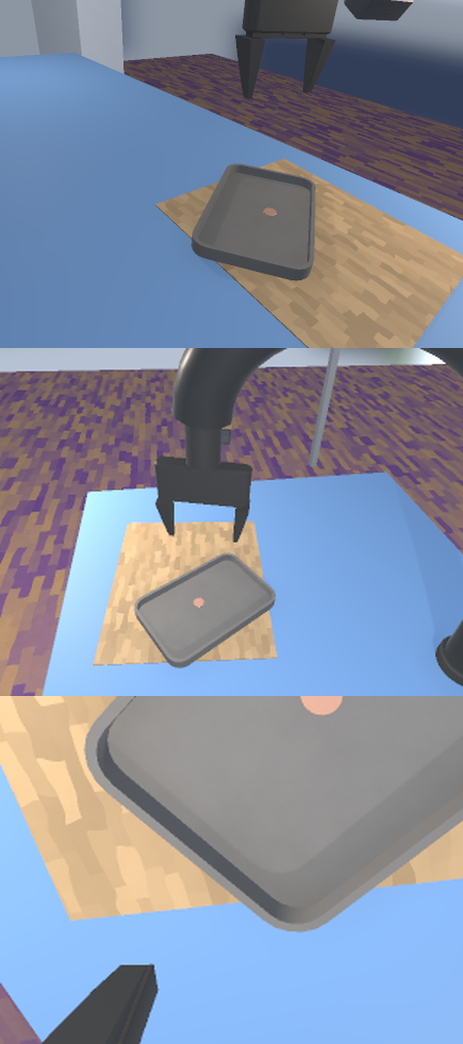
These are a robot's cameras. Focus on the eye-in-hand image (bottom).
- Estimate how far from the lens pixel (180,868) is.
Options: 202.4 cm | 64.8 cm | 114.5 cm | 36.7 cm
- 36.7 cm
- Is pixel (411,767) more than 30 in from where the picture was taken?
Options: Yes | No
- No
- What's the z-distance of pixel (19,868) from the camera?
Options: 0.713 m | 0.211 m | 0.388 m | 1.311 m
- 0.388 m
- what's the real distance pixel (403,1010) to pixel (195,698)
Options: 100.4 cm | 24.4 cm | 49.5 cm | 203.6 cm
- 24.4 cm
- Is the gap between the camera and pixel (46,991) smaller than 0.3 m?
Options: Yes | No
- No
